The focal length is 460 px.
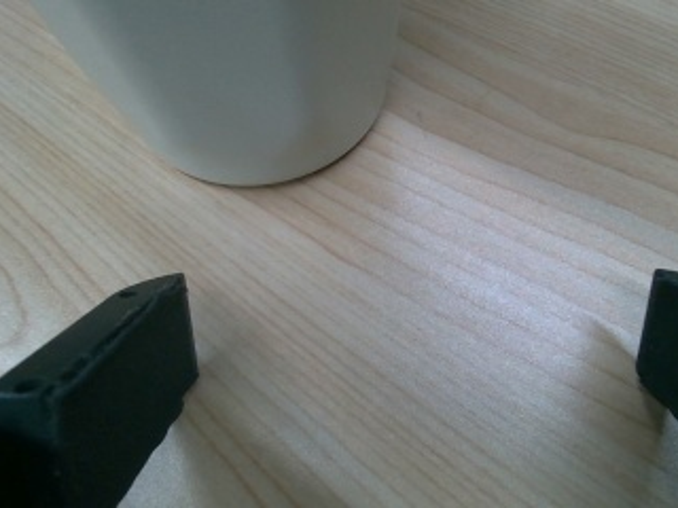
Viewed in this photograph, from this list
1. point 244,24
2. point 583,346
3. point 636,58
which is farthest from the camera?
point 636,58

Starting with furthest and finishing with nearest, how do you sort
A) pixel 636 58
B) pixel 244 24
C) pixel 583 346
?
pixel 636 58, pixel 583 346, pixel 244 24

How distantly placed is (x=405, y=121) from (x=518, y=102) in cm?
3.2

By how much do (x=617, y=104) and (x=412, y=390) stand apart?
98 mm

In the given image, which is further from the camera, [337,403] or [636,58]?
[636,58]

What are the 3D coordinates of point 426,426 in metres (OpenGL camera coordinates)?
(0.017, -0.034, -0.089)

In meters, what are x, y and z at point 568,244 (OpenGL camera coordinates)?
(0.054, 0.002, -0.104)

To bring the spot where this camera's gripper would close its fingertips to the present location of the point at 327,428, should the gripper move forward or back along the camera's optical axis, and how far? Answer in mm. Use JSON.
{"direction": "back", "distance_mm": 20}

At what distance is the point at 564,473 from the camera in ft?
0.274

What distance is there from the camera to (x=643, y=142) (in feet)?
0.379

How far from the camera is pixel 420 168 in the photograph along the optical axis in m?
0.117

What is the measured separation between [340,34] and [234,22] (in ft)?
0.069

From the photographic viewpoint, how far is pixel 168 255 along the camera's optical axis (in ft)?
0.364

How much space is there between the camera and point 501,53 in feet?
0.439

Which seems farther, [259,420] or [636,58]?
[636,58]

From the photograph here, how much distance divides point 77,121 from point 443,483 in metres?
0.130

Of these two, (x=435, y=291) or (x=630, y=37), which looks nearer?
(x=435, y=291)

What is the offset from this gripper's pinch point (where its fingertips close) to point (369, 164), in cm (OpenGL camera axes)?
(-1.0, 3.0, -0.7)

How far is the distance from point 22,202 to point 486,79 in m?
0.127

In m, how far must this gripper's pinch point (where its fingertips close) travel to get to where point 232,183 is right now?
0.050

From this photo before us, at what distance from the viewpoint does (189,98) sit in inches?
3.44

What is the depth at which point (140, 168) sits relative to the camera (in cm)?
12.3

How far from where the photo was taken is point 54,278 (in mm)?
110

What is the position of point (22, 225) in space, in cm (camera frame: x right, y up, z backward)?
(-7.6, 0.7, -11.7)

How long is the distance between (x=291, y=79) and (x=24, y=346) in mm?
80

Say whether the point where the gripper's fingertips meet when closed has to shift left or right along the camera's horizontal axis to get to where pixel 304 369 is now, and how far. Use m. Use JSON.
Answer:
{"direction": "left", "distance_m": 0.025}

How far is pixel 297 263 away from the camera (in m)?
0.108
